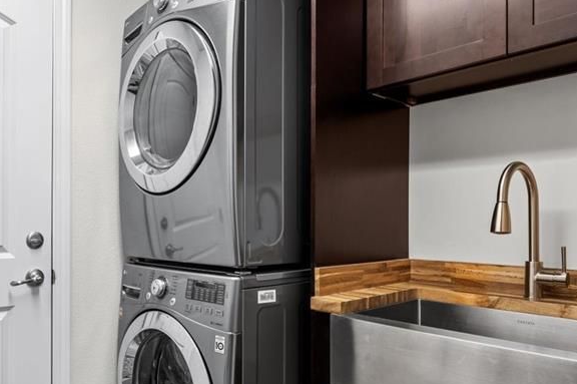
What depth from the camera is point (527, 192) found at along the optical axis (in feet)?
5.73

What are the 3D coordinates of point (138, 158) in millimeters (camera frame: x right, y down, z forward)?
(-584, -128, 1744)

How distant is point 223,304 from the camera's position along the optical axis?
139cm

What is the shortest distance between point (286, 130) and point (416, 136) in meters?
0.72

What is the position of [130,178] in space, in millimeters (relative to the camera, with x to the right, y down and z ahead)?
(-626, -52, 1766)

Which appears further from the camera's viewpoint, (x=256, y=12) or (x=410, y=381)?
(x=256, y=12)

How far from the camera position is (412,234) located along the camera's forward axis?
80.7 inches

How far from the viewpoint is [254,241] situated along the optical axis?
4.76 feet

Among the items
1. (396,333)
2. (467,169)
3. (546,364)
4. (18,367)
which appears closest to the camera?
(546,364)

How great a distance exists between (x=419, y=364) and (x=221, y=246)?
640mm

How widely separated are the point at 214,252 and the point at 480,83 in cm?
113

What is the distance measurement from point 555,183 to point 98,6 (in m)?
1.85

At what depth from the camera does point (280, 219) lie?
155 centimetres

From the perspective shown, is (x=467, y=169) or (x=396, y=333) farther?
(x=467, y=169)

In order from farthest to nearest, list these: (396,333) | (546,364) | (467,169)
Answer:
(467,169), (396,333), (546,364)

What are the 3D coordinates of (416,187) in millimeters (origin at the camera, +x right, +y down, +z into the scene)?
(514, -10, 2052)

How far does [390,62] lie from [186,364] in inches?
48.7

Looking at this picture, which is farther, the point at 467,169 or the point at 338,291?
the point at 467,169

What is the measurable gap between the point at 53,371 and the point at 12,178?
2.51ft

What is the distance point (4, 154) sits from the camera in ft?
5.24

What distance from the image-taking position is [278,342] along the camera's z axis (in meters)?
1.50

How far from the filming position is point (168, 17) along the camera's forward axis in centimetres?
162

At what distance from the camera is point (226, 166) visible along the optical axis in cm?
141
